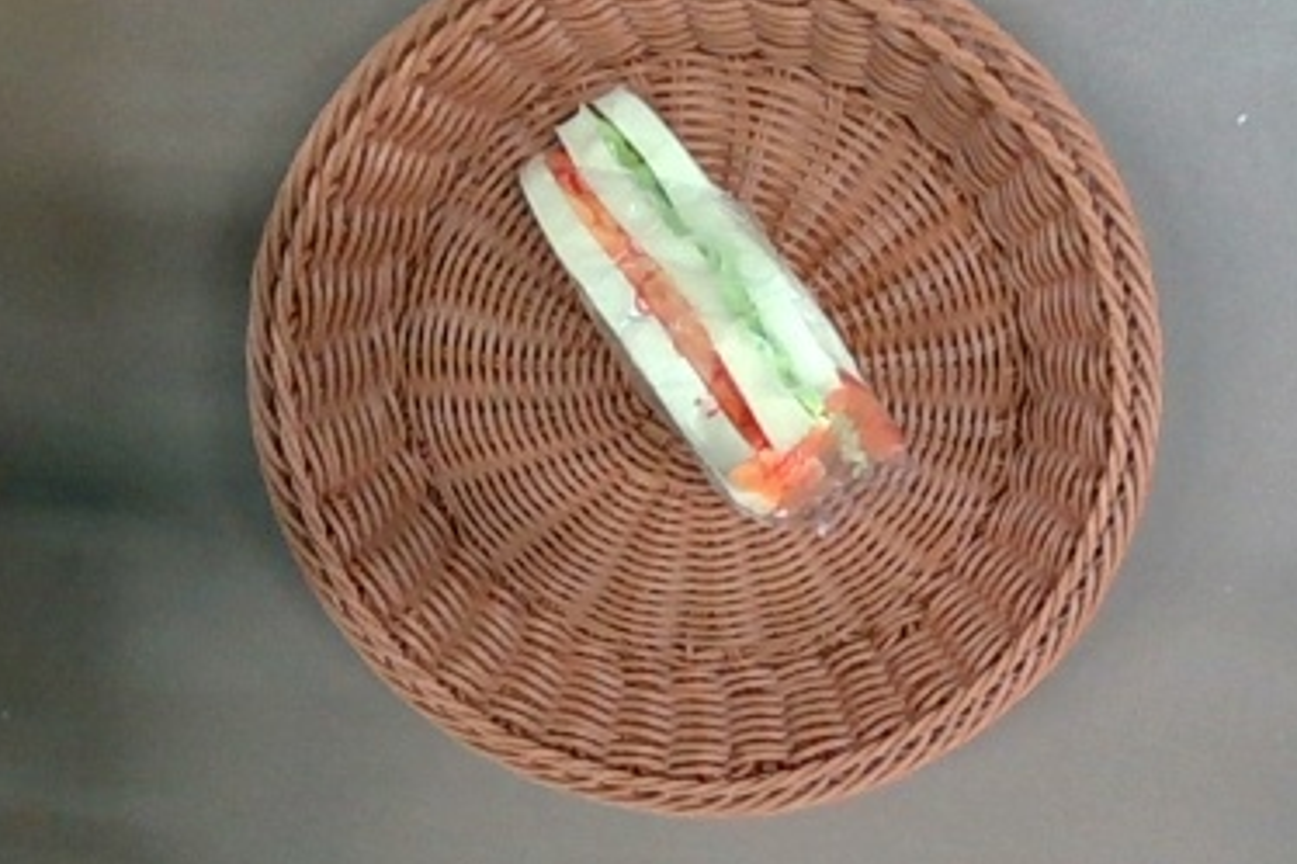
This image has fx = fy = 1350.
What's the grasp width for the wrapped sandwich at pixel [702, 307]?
5.2cm
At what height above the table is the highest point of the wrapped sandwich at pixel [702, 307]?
12.5cm
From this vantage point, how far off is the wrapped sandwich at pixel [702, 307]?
37.8cm
